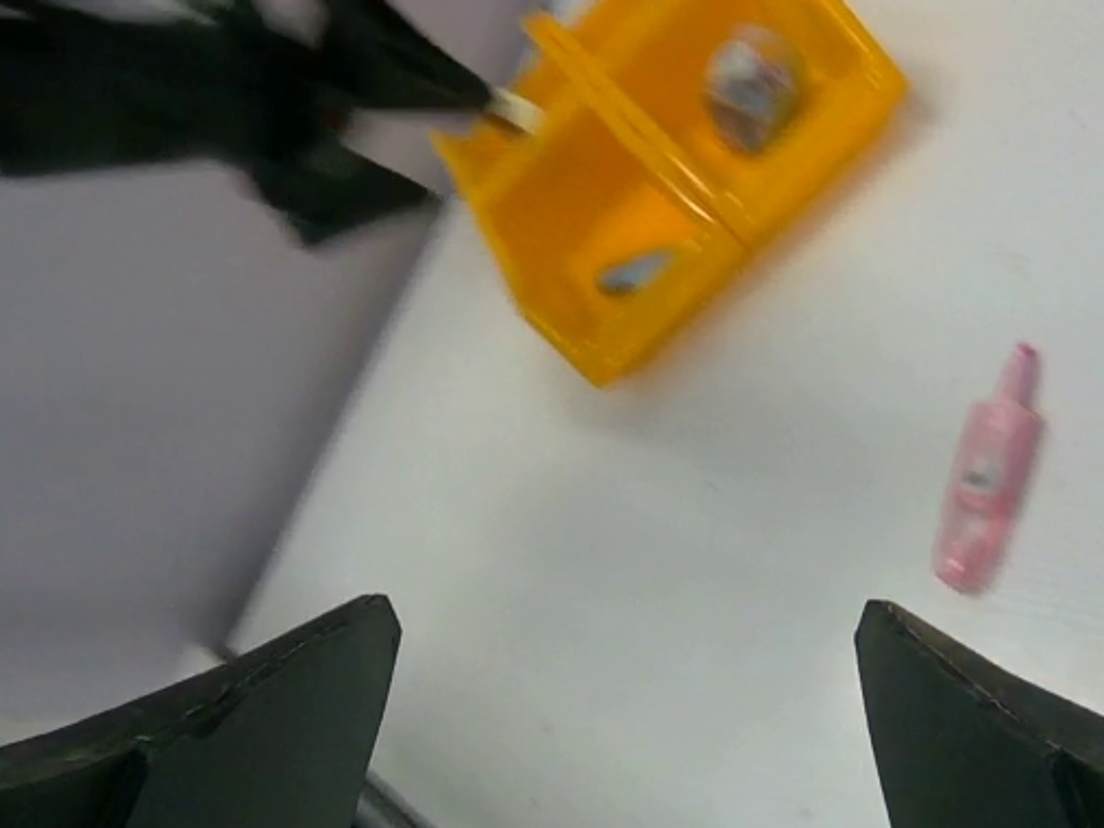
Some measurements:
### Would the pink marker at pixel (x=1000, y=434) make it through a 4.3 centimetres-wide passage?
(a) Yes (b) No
(a) Yes

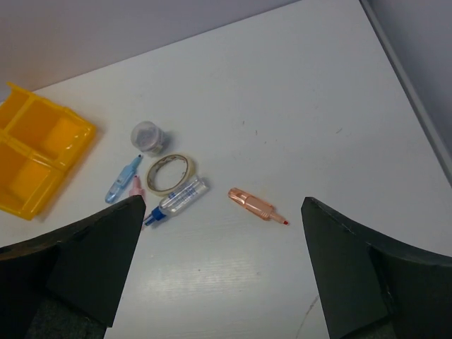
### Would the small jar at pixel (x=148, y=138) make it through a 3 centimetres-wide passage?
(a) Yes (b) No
(b) No

